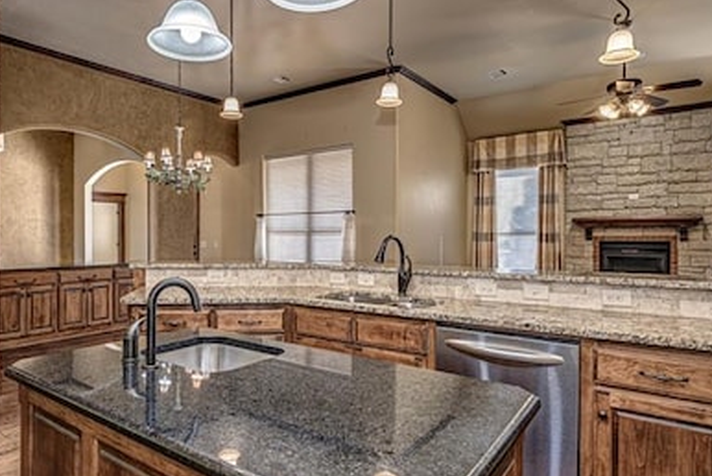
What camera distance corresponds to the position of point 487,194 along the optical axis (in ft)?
26.5

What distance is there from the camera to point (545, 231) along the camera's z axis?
774 cm

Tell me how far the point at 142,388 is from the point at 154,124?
5.48 metres

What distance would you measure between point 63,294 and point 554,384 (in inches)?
209

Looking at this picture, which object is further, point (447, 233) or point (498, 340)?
point (447, 233)

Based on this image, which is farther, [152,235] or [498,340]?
[152,235]

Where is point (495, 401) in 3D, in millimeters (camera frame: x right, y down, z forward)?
(349, 428, 1368)

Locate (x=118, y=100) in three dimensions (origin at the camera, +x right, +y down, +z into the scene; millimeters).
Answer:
(-2842, -1637, 5534)

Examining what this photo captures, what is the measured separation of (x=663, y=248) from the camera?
23.5 feet

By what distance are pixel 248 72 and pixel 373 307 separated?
4078mm

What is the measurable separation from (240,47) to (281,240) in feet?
9.35

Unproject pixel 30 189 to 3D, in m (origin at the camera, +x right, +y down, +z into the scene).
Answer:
(-4.78, -0.72, 6.60)

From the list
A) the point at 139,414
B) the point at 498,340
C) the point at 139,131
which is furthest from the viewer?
the point at 139,131

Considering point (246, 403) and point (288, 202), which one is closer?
point (246, 403)

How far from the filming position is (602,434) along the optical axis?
227 centimetres

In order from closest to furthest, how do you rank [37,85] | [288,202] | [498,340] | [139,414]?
[139,414], [498,340], [37,85], [288,202]

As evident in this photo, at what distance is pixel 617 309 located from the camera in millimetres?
2832

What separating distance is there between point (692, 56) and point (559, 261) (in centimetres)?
291

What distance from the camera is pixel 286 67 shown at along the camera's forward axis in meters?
5.77

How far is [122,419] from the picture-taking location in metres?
1.06

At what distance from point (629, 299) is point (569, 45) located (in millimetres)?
3786

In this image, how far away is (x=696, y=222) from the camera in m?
6.95

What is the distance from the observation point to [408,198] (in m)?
6.34
